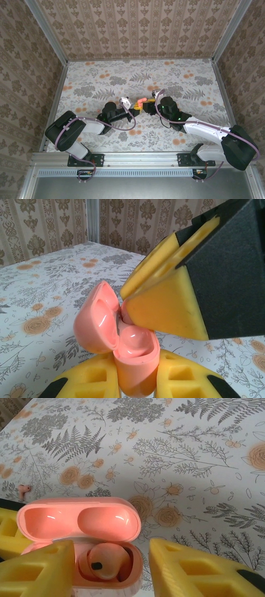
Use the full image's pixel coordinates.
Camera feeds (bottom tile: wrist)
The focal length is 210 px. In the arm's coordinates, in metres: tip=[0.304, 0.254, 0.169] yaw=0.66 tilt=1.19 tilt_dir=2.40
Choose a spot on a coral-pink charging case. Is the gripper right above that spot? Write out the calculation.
Coral-pink charging case: at (80, 522)
Spot straight below the gripper: (111, 548)
Offset right in the image ~ -0.012 m
Offset up in the image ~ 0.011 m
Image right, in the arm's axes = (cos(yaw), sin(yaw)) = (cos(0.66), sin(0.66)) = (0.790, 0.613)
Image up, in the arm's axes = (-sin(yaw), cos(yaw)) = (-0.613, 0.790)
Move = offset right * image right + offset up * image up = -0.012 * (0.790, 0.613) + 0.011 * (-0.613, 0.790) = (-0.016, 0.001) m
Goal = tip + move = (0.304, 0.254) + (-0.016, 0.001) = (0.288, 0.255) m
Length of the move = sqrt((-0.016)**2 + 0.001**2) = 0.016 m
Lined up (within 0.02 m)? 0.016 < 0.02, so yes
